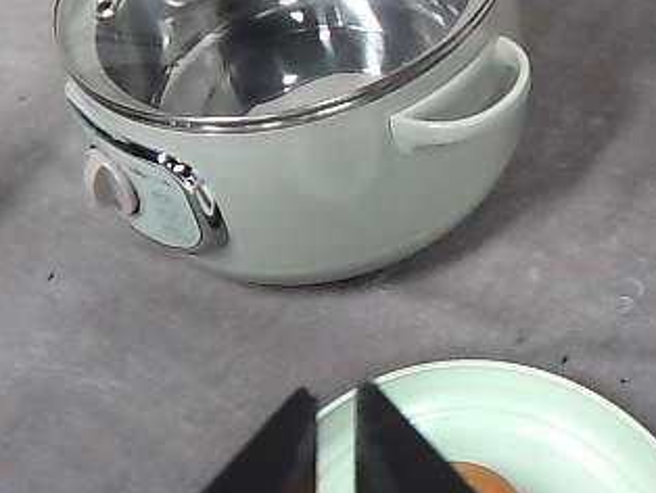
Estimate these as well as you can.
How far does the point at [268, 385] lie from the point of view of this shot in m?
0.491 meters
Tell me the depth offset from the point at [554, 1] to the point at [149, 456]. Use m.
-0.160 meters
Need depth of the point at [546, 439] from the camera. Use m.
0.433 meters
